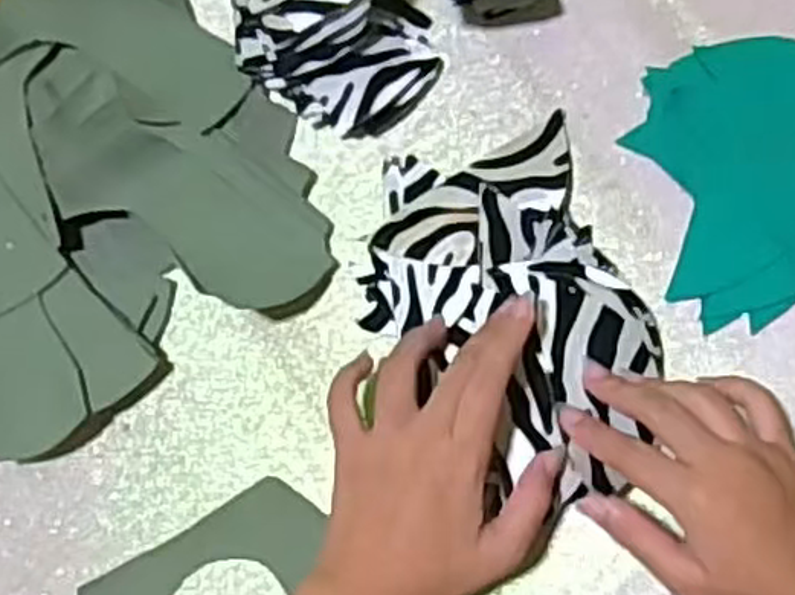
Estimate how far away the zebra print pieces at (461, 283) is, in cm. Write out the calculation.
Opposite edges: (410, 156), (568, 504)
Physical size ~ 18.2 cm
Apparent size = sqrt((568 - 410)**2 + (504 - 156)**2) = 382 px
Focal length ~ 1040 px
Distance from the camera = focal length * physical size / apparent size = 1040 * 18.2 / 382 = 49.5 cm
